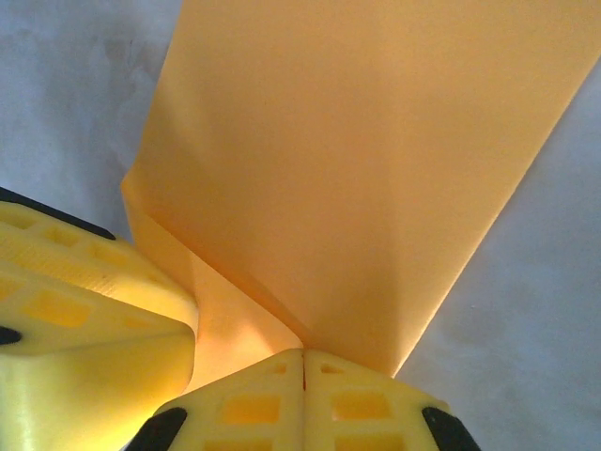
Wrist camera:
closest to cam between the surface at (381, 61) and the surface at (109, 113)? The surface at (381, 61).
Give me the direct distance from the surface at (109, 113) to the surface at (424, 118). 10.1 cm.
What's the distance to the surface at (424, 118) from the camera position? 7.7 cm.
What is the depth value of the surface at (73, 197)? 13.4 cm.
How far is the surface at (228, 207) to the surface at (351, 341)? 4.8 cm.
